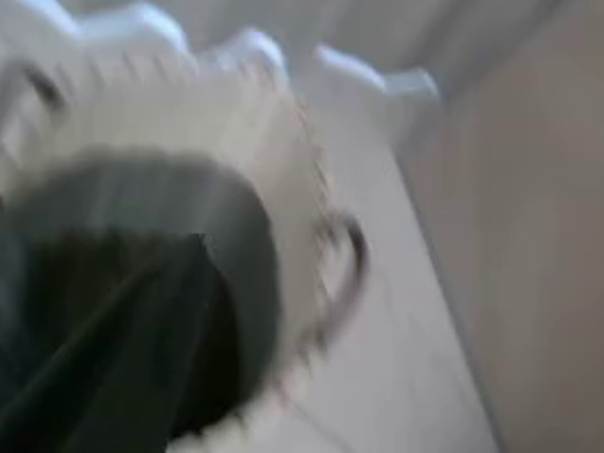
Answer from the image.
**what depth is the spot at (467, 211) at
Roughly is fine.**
Approx. 1.4 m.

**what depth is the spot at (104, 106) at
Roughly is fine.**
Approx. 0.8 m.

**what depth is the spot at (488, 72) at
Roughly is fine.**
Approx. 1.4 m.

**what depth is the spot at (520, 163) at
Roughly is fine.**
Approx. 1.3 m.

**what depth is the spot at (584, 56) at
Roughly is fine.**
Approx. 1.2 m.

